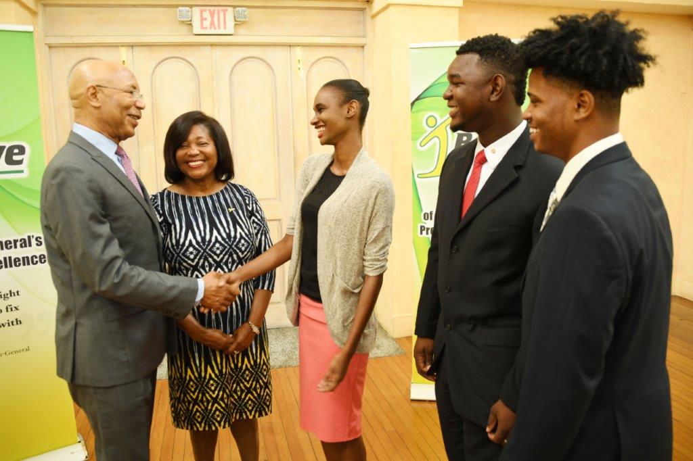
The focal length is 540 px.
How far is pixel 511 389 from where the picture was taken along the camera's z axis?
126 cm

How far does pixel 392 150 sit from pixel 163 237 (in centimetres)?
243

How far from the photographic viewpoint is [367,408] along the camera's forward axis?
3.17 meters

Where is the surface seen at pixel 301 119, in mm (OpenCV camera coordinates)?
(-360, -890, 4340)

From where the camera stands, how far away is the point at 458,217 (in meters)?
1.58

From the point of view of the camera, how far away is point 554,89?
1.15m

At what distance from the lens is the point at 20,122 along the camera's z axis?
235cm

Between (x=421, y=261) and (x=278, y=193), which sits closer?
(x=421, y=261)

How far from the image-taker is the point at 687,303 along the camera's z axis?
207 inches

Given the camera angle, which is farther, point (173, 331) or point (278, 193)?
point (278, 193)

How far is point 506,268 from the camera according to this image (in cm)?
144

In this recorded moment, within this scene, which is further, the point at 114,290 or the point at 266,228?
the point at 266,228

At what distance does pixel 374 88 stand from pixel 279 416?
2582mm

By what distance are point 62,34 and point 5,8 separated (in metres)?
0.52

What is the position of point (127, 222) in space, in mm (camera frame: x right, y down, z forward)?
(-670, -26, 1660)

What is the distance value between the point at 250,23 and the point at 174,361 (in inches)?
115

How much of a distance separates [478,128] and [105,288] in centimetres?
116

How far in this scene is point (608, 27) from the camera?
3.63 feet

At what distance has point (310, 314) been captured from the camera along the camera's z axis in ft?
6.61

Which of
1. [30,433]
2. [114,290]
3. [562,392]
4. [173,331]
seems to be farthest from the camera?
[30,433]

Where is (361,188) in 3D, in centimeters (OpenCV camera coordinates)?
(5, -14, 183)

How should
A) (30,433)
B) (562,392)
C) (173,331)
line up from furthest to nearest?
(30,433)
(173,331)
(562,392)

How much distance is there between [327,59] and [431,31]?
850 mm
